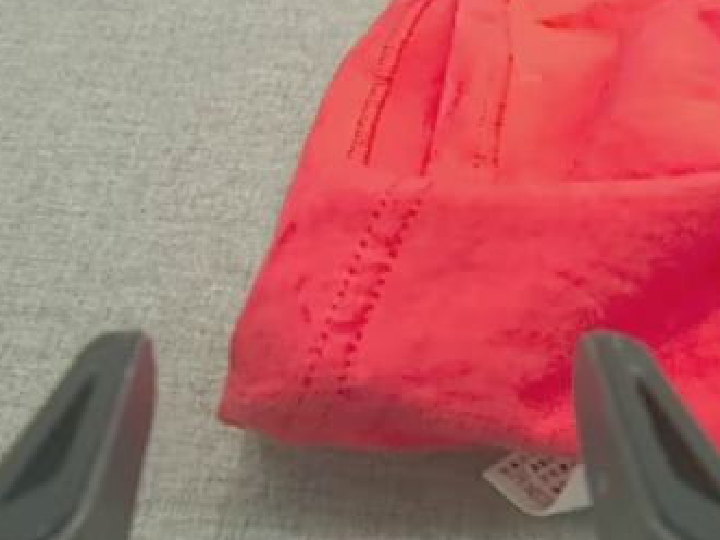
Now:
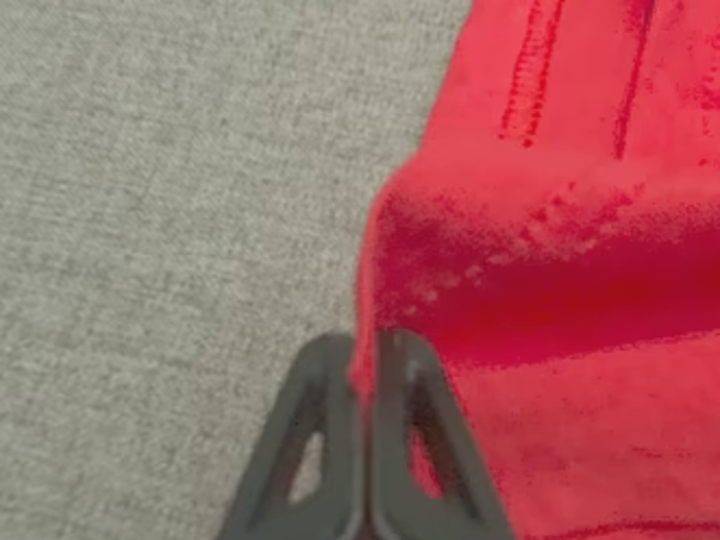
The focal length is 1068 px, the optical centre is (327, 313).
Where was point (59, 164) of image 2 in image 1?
[31, 248]
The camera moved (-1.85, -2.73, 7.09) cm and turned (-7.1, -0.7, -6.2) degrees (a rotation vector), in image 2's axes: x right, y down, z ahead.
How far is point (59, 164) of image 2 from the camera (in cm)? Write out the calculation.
In image 1: (31, 248)
Lens distortion: small
Corrected for the turn = (31, 248) rotated by (7.1, 0.7, 6.2) degrees = (56, 83)
Disparity in y = 83 - 164 = -81 px
Pixels from centre = 83 - 313 = -230 px
Depth = (focal length · move down - pixels from centre · move ahead) / disparity = (1068 · (-2.73) - (-230) · 7.09) / (-81) = (-2915.64 - (-1630.7)) / (-81) = -1284.94 / (-81) = 15.9 cm
